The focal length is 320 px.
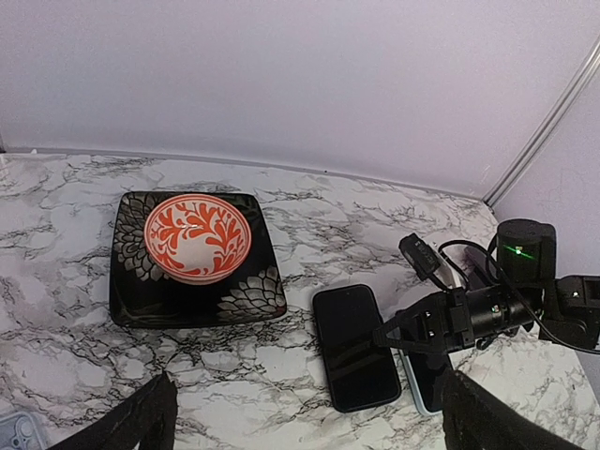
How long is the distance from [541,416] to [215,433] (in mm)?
499

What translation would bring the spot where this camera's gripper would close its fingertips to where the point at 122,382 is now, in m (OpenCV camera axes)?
(-0.177, 0.091, 0.152)

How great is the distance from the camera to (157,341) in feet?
0.941

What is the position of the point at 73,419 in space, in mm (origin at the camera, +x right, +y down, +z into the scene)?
(-213, 172, 200)

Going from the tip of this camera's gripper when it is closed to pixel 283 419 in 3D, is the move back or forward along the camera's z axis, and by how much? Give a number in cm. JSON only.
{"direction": "forward", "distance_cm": 18.5}

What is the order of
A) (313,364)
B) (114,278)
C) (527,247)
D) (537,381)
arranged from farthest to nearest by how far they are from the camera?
(537,381)
(313,364)
(114,278)
(527,247)

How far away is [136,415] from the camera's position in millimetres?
67

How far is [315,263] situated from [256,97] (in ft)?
0.912

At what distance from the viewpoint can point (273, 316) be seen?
0.326m

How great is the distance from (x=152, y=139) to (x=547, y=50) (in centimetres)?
83.5

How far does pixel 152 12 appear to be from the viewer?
0.329 m

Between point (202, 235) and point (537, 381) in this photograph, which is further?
point (537, 381)

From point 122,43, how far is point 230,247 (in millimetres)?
338

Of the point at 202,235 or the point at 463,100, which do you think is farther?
the point at 463,100

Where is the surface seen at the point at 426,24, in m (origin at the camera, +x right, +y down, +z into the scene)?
(0.201, -0.346, 0.428)

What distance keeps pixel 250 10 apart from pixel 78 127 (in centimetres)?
33.4

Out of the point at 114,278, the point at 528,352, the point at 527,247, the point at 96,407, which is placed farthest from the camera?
the point at 528,352

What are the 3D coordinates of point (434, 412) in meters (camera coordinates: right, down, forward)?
(0.153, 0.217, 0.315)

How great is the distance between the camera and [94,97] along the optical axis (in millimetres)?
388

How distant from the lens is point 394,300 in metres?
0.434

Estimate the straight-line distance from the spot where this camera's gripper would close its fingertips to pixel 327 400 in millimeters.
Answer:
248

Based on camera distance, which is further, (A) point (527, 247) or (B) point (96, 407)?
(A) point (527, 247)

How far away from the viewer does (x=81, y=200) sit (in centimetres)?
36.2

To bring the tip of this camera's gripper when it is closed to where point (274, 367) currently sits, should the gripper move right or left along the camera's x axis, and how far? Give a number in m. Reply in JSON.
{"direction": "left", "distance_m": 0.035}

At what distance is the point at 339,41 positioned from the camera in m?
0.432

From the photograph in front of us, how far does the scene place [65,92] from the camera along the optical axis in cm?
36.3

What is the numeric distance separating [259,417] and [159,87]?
46.3 cm
